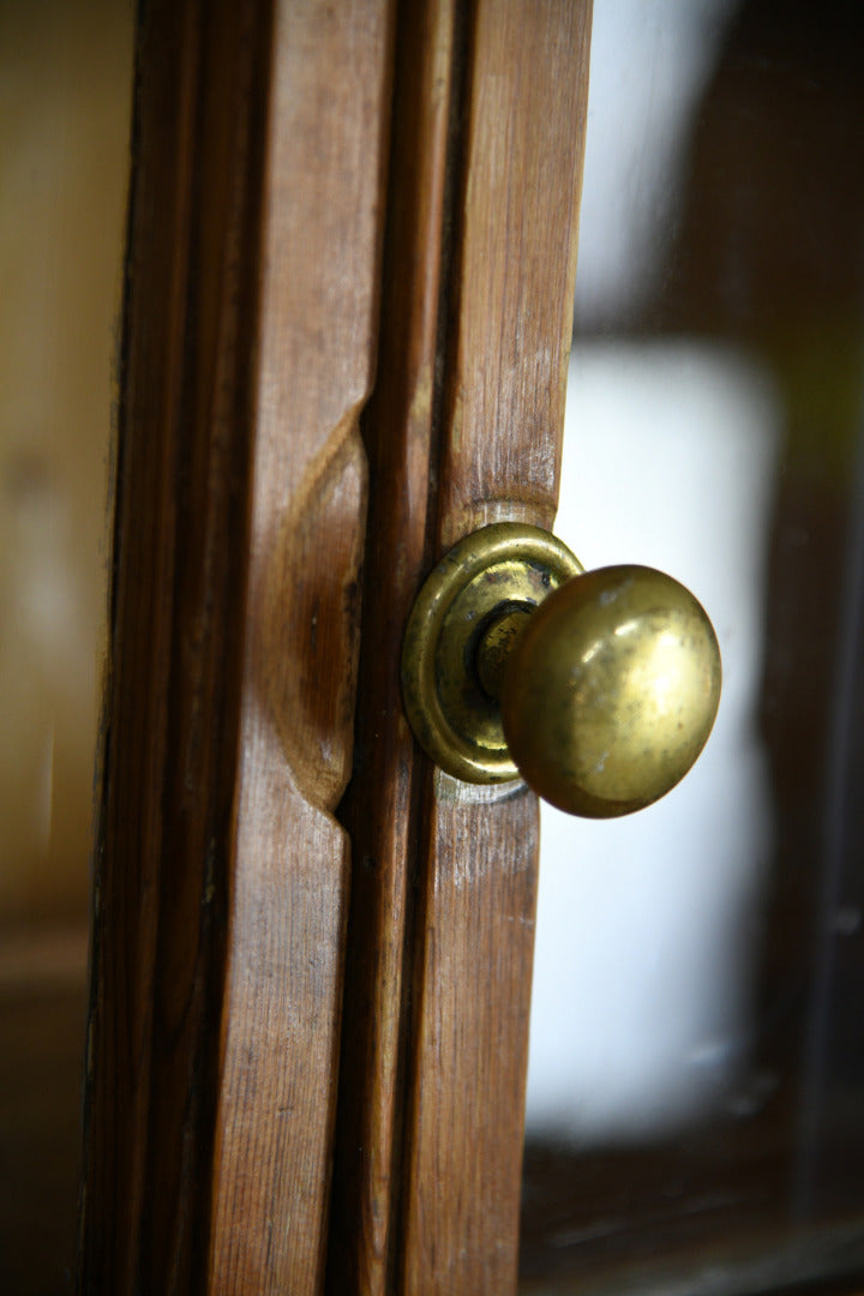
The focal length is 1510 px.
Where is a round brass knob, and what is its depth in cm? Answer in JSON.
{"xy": [558, 671], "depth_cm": 17.5}
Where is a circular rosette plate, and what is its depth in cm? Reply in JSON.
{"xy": [459, 634], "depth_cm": 19.4}
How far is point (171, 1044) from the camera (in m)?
0.19
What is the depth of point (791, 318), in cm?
26.4
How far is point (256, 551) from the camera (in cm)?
18.2
